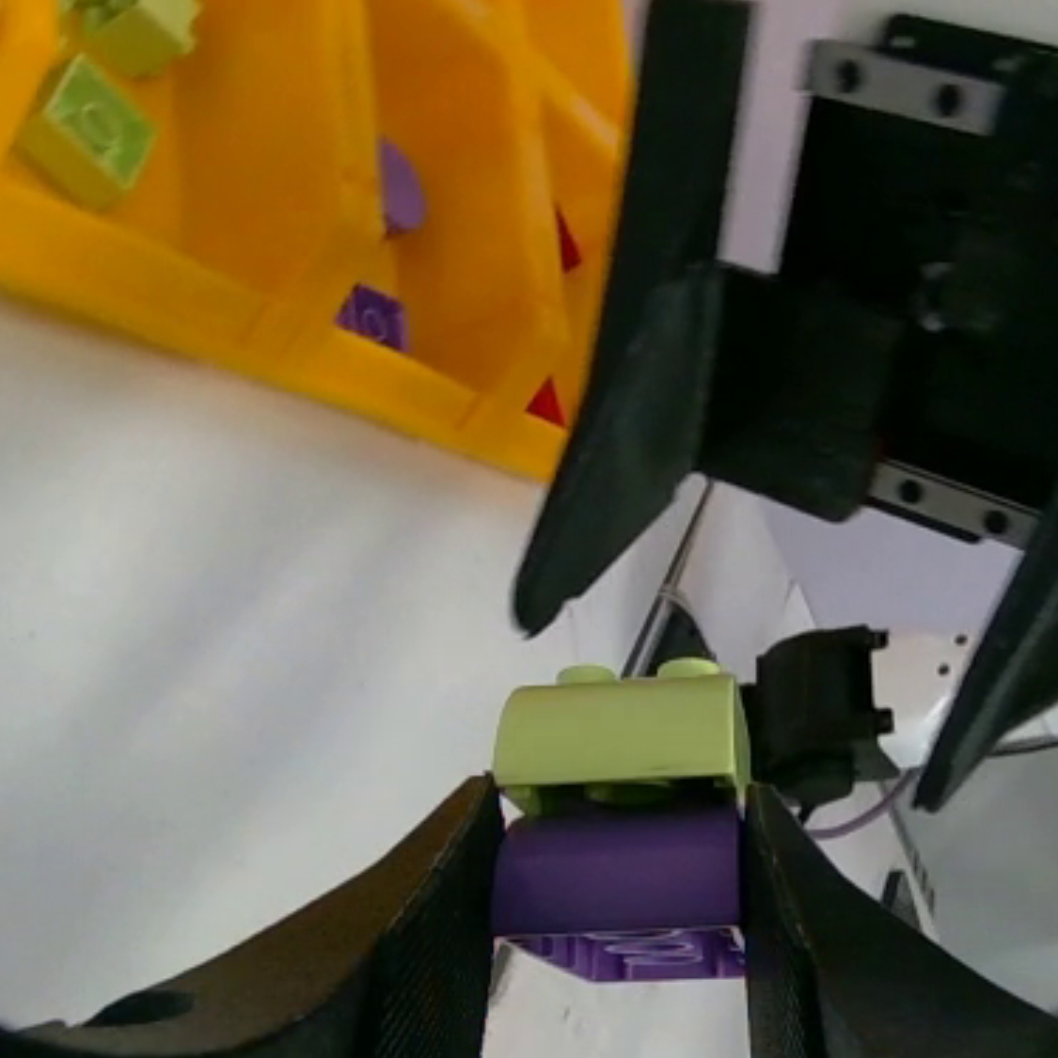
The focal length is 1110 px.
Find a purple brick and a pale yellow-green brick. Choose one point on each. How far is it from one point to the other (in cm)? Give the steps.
Purple brick: pixel (619, 870), depth: about 13.2 cm
Pale yellow-green brick: pixel (624, 737), depth: about 13.7 cm
Difference across the image: about 1.5 cm
Depth difference = 13.7 - 13.2 = 0.5 cm
Total distance = sqrt(difference across the image^2 + depth difference^2) = sqrt(1.5^2 + 0.5^2) = 1.6 cm
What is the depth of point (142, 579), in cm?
36.6
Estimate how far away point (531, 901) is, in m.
0.132
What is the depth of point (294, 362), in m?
0.402
